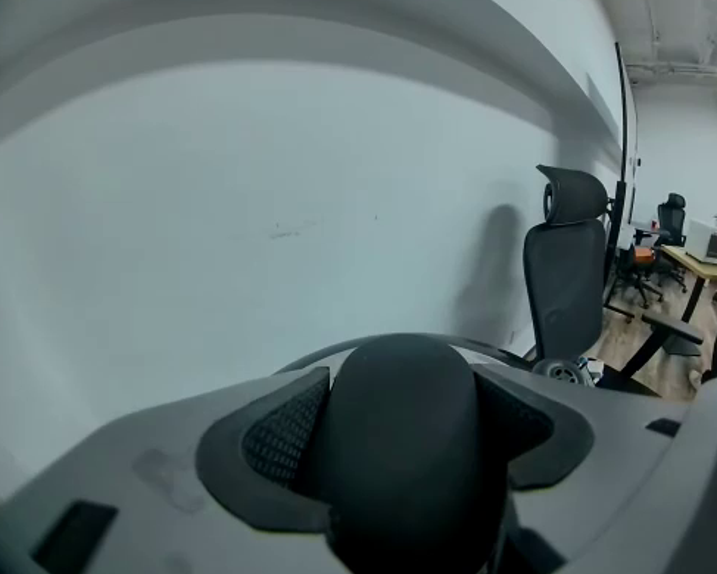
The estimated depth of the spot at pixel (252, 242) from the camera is 33.9 centimetres.
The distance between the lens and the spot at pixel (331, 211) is 37.3 centimetres.
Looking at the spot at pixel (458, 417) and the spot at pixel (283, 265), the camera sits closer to the spot at pixel (458, 417).
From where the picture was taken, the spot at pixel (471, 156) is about 45.1 centimetres away.
